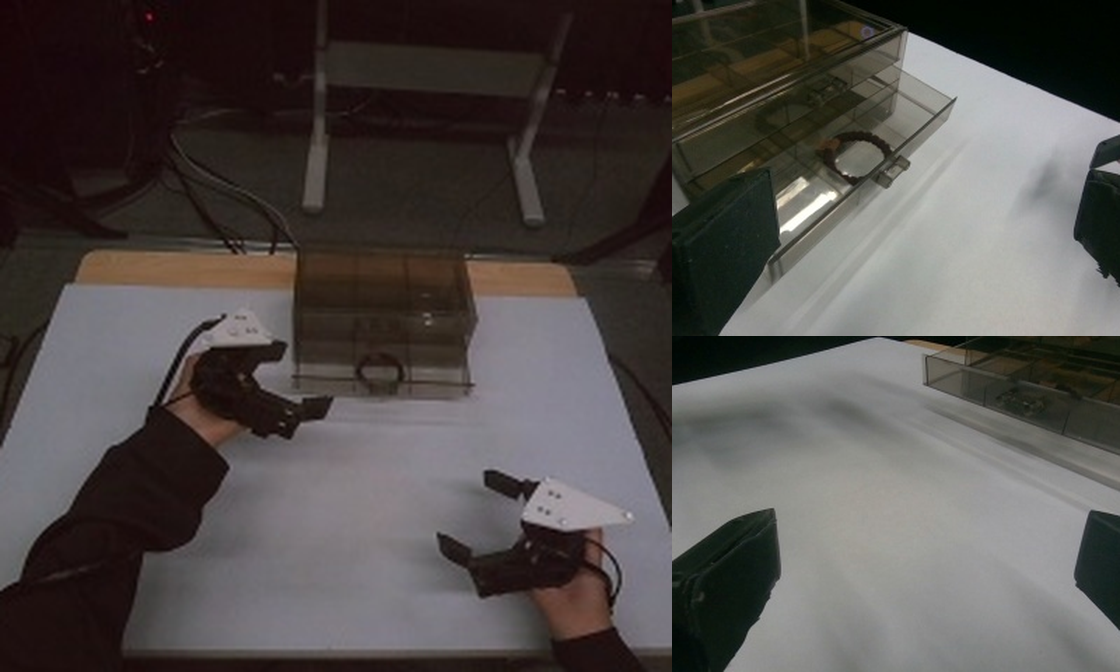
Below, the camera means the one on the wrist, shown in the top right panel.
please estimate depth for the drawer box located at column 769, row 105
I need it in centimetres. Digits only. 20.0
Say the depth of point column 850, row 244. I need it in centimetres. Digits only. 24.7
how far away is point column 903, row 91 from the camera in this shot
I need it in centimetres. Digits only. 33.1
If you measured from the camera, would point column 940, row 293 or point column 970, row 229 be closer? point column 940, row 293
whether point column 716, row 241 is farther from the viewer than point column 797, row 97 nope
